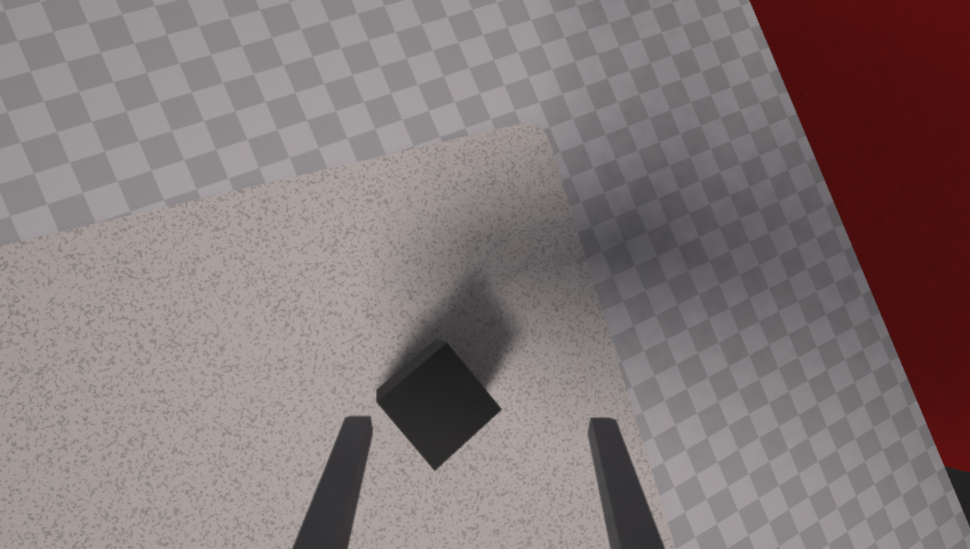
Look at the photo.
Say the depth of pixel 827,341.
Roughly 0.273 m.

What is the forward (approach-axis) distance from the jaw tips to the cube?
Roughly 0.035 m.

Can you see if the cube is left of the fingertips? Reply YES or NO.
YES.

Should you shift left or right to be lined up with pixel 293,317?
Left.

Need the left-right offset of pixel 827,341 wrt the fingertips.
0.184 m right.

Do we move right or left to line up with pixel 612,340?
Right.

